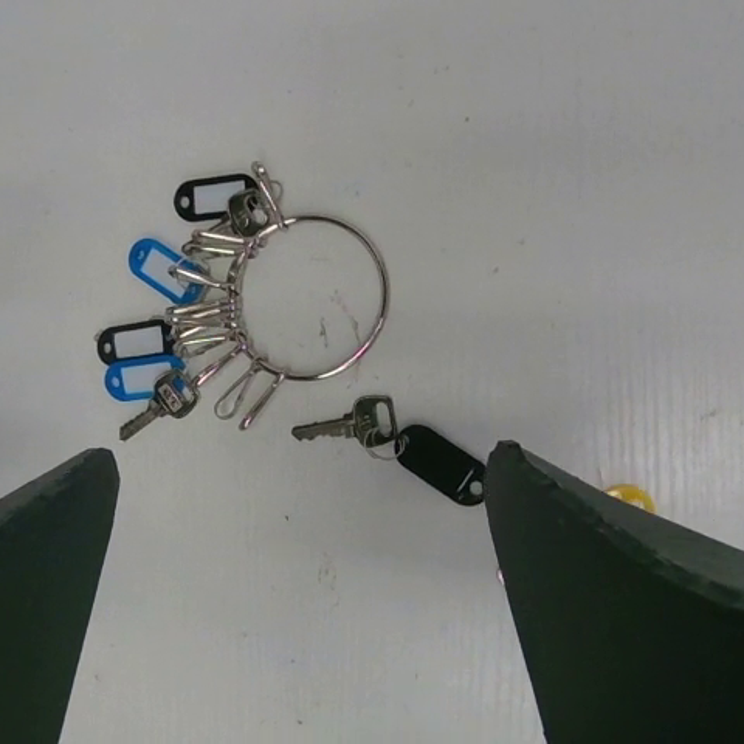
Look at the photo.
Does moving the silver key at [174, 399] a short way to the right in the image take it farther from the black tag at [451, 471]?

no

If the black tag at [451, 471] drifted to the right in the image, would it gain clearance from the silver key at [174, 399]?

yes

